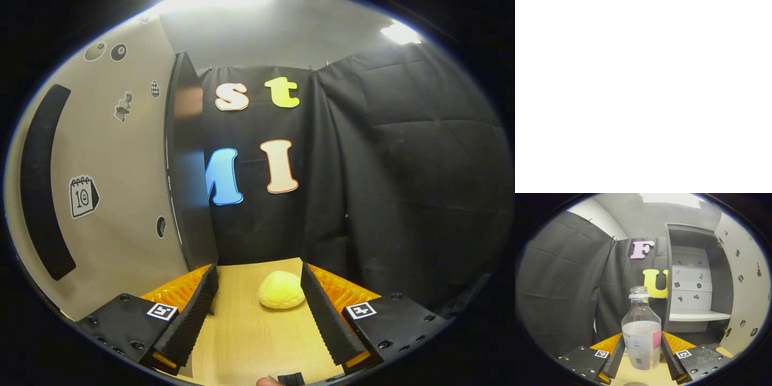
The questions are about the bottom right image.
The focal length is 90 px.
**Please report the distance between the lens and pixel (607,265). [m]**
1.006 m

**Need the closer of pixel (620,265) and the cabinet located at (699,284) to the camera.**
the cabinet located at (699,284)

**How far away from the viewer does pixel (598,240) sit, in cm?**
88.2 cm

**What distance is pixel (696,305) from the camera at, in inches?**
22.2 in

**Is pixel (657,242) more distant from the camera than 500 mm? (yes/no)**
yes

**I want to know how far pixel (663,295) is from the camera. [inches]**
30.5 in

